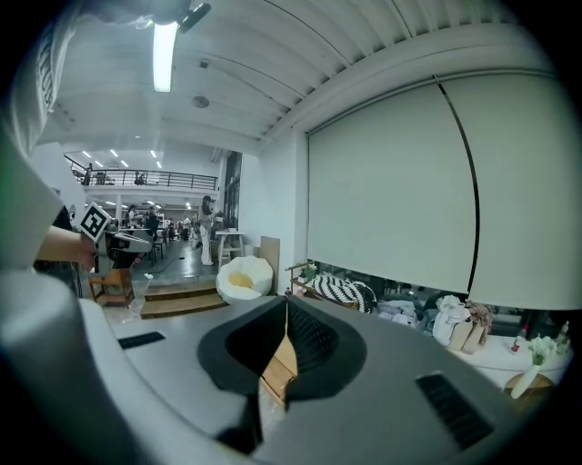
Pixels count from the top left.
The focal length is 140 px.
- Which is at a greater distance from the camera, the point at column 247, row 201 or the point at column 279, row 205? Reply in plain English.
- The point at column 247, row 201 is the more distant one.
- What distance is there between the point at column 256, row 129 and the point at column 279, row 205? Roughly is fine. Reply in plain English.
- Straight line: 5 ft.
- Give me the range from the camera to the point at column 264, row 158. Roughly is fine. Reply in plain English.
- The point at column 264, row 158 sits about 8 ft away.
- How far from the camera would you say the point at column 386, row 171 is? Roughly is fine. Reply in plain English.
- Its depth is about 3 ft.
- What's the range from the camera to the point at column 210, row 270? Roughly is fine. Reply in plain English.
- It's roughly 8 ft from the lens.
